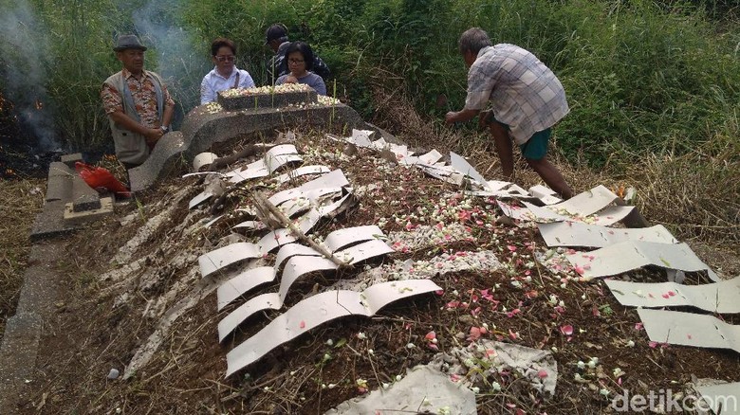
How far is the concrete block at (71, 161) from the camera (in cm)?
578.9
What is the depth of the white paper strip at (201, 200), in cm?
354.1
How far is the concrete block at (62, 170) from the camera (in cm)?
557.8
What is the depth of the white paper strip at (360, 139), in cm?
418.0
